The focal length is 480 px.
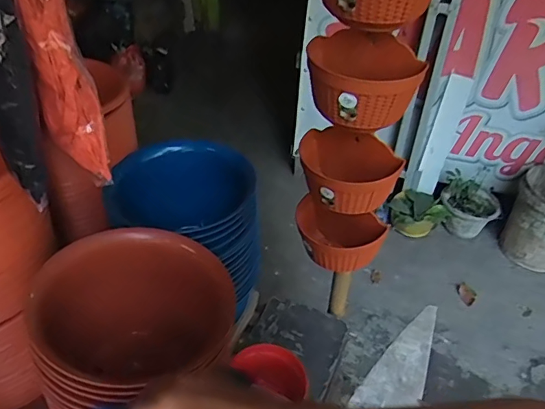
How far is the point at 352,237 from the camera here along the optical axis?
115.7 centimetres

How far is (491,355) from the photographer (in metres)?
1.71

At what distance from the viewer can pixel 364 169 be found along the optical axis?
1011 mm

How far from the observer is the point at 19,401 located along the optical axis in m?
0.86

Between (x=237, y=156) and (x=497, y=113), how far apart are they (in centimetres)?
141.7

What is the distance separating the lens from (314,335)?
49.19 inches

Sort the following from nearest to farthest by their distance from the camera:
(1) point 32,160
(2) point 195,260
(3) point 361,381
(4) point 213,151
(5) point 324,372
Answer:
1. (1) point 32,160
2. (2) point 195,260
3. (4) point 213,151
4. (5) point 324,372
5. (3) point 361,381

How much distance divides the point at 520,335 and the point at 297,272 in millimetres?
853

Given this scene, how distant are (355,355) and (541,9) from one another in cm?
135.7

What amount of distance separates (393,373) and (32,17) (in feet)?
5.03

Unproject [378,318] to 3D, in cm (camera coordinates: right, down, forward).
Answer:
(40.0, 42.9, 181.9)

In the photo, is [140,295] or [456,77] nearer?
[140,295]

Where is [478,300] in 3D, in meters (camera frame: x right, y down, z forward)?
(0.811, 0.380, 1.901)

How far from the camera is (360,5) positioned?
0.69 metres

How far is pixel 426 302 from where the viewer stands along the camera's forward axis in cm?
189.6

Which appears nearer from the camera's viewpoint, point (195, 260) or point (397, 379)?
point (195, 260)

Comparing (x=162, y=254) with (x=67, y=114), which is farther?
(x=162, y=254)

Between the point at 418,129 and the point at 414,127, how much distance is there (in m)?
0.04

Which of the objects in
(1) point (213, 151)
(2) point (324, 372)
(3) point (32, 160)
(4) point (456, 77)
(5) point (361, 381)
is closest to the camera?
(3) point (32, 160)

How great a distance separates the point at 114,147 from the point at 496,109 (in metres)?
1.58

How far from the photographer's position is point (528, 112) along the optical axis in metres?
1.93

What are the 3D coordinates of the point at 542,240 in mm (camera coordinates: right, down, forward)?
(1071, 143, 1910)

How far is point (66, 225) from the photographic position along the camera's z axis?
0.94m
